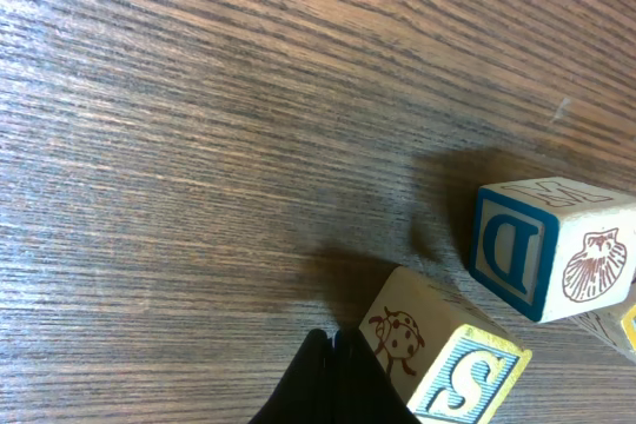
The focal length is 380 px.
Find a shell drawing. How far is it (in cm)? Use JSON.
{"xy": [597, 263], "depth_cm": 9.4}
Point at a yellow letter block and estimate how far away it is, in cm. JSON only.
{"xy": [452, 360], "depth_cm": 8.8}
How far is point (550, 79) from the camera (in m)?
0.110
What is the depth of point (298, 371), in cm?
7.0
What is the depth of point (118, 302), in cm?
9.0
